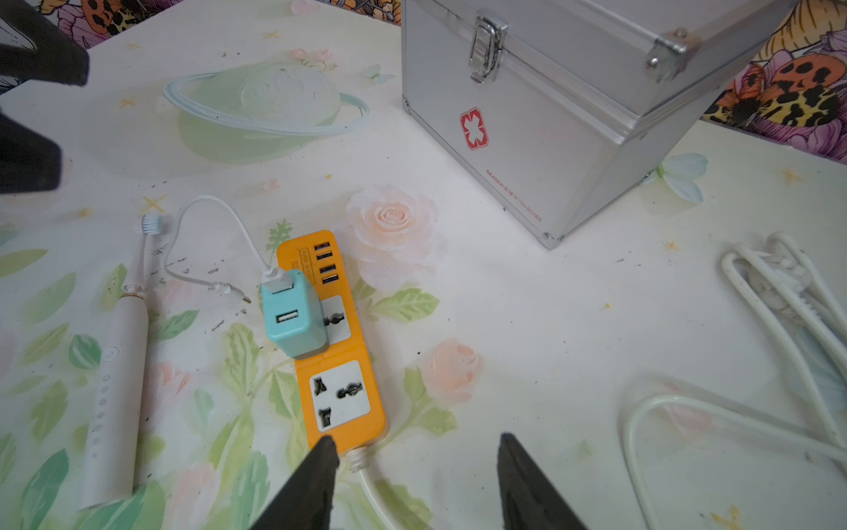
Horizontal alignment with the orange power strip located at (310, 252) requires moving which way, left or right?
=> Going by the photo, left.
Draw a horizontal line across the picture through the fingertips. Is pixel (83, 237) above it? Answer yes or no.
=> Yes.
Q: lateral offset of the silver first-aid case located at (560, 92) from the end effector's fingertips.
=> 98 millimetres right, approximately.
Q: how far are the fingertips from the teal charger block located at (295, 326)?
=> That's about 110 millimetres.
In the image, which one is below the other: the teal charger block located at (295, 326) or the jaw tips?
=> In the image, the jaw tips are below the teal charger block located at (295, 326).
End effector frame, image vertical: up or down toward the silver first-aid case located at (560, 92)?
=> Needs to go up.
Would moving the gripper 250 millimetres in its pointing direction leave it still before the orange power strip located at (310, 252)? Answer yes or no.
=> no
